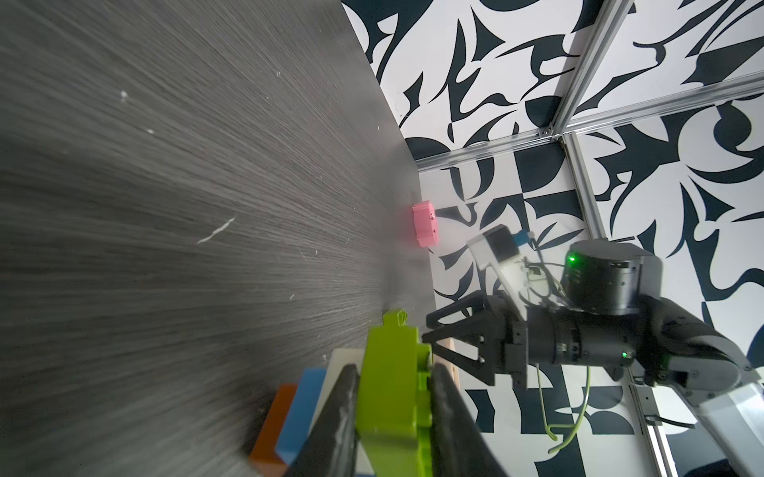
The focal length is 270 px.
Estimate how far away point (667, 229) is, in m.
0.663
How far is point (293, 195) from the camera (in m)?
0.187
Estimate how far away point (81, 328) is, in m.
0.077
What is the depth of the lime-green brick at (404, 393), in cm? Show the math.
True size ≈ 2.1 cm
Endpoints: (358, 393), (429, 393)
Size in pixels = 429 - 358 = 71 px
Depth = focal length · true size / size in pixels = 270 · 2.1 / 71 = 8.0 cm
